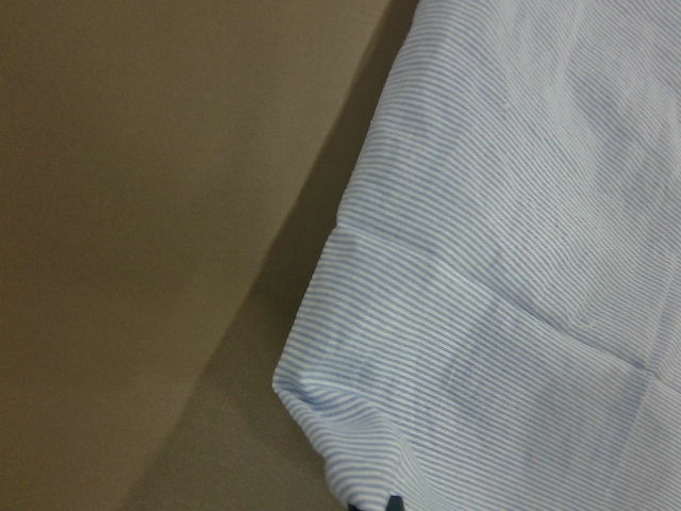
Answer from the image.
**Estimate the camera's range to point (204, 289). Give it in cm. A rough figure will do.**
18

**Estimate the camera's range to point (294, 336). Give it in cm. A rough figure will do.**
18

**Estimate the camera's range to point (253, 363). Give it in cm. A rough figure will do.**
19

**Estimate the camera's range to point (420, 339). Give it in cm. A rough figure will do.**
20

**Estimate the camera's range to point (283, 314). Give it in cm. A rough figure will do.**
19

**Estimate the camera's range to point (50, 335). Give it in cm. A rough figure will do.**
16

